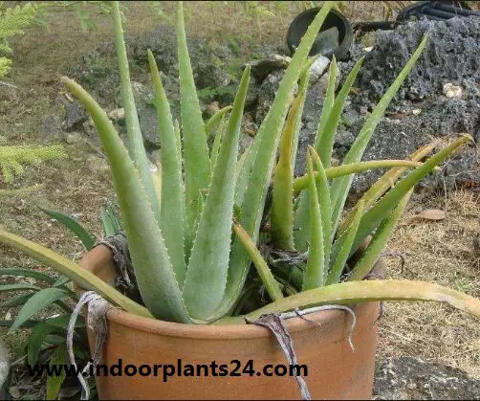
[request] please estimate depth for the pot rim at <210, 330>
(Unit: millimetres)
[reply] 1213 mm
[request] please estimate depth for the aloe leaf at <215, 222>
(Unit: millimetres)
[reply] 1227 mm
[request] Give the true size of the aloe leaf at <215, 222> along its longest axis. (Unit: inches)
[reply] 11.5 in
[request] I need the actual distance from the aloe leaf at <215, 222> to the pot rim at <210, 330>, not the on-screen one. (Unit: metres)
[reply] 0.121 m
